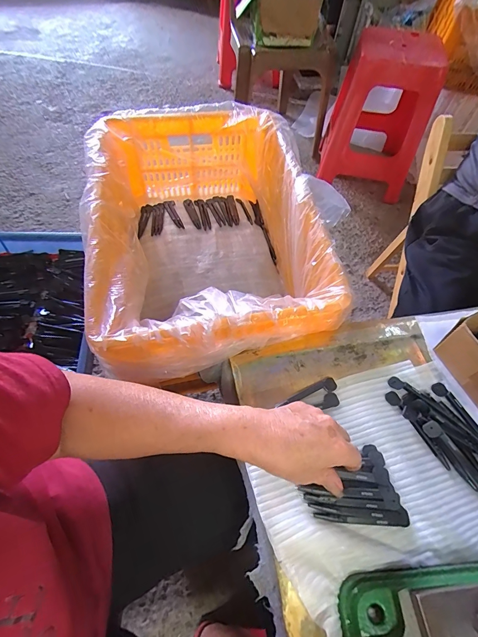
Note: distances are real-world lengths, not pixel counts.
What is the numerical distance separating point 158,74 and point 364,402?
71.93 inches

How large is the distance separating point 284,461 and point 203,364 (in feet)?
0.608

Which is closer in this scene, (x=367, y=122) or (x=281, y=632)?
(x=281, y=632)

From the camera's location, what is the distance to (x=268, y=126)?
2.050 feet

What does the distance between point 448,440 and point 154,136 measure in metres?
0.690

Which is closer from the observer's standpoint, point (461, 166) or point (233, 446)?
point (233, 446)

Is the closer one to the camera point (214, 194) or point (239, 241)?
point (239, 241)

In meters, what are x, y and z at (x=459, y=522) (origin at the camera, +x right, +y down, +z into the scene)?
(0.226, 0.209, 0.340)

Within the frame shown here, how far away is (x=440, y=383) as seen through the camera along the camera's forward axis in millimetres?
417

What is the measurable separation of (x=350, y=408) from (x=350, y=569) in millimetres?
158

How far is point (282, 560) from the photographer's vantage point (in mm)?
306

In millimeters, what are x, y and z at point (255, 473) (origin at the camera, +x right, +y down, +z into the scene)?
(17, 160, 343)

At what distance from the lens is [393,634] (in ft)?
0.888

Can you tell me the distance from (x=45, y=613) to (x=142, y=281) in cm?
40.6

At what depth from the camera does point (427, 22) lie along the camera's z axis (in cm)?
120.9

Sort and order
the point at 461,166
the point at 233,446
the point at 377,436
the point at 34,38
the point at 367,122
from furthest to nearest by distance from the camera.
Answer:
the point at 34,38 > the point at 367,122 > the point at 461,166 > the point at 377,436 > the point at 233,446

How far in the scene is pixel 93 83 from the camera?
1.537 meters

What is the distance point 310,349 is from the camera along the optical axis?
44.3cm

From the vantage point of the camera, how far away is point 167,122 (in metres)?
0.623

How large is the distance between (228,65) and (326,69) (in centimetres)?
52.9

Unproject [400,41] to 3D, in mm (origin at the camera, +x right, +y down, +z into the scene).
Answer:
(484, -831, 995)

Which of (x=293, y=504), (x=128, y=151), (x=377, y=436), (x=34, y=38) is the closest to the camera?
(x=293, y=504)

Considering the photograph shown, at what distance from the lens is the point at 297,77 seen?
1.481 m
